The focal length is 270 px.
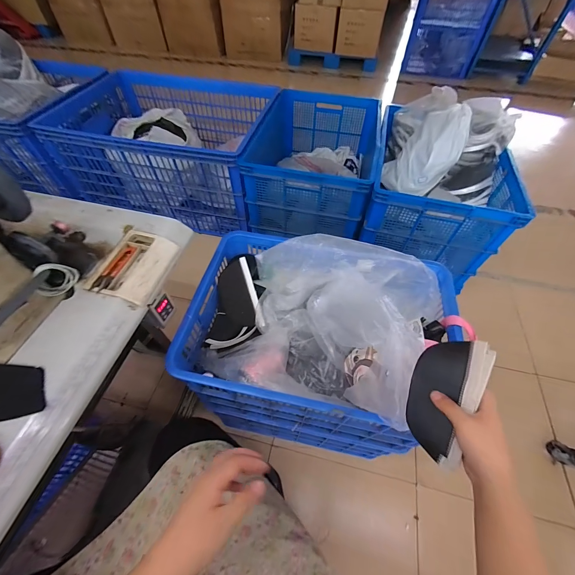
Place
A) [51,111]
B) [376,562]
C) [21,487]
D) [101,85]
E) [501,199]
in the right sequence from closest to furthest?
1. [21,487]
2. [376,562]
3. [501,199]
4. [51,111]
5. [101,85]

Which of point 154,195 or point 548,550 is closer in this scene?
point 548,550

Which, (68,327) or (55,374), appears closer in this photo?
(55,374)

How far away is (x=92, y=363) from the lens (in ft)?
1.349

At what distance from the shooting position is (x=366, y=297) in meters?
0.736

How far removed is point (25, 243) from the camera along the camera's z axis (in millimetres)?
437

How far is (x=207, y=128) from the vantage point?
1.823m

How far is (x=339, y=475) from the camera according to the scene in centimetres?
102.1

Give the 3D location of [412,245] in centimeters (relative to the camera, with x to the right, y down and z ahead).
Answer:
(54.3, -18.4, 118.4)

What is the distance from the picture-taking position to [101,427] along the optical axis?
54.2 centimetres

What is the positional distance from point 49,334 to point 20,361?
4.8cm

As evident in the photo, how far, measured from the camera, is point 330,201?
3.984 feet

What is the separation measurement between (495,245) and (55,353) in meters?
1.364

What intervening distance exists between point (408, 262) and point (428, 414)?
0.374 metres

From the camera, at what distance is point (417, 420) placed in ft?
1.346

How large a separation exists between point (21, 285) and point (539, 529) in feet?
5.376

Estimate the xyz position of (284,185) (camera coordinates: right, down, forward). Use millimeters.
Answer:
(-14, -448, 1196)

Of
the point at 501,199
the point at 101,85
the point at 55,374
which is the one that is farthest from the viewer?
the point at 101,85

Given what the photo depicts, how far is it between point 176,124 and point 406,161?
1.390 metres

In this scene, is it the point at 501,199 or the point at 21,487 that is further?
the point at 501,199

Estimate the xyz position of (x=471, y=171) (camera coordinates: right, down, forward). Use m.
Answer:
(0.838, -0.528, 1.244)

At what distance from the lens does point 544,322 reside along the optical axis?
1.519m

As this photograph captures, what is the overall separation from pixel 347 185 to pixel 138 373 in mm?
1118
